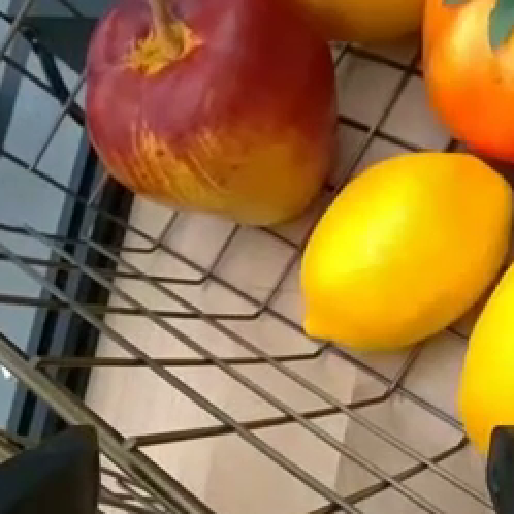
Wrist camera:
**Question:** To move the lemon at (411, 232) toward the middle of the image, do I slide it right or left?
**Answer:** left

**Question:** If the two vertical halves of the frame changed places, would the lemon be found to the right of the centre line?
**Answer:** no

